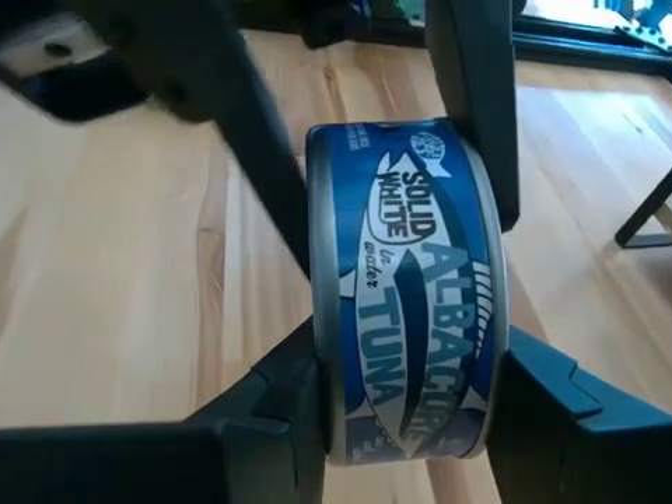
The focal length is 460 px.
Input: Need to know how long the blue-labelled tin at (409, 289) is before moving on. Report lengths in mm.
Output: That's around 66 mm.
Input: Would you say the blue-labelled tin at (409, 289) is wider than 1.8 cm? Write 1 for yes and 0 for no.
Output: 1
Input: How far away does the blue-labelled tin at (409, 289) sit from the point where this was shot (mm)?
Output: About 78 mm.
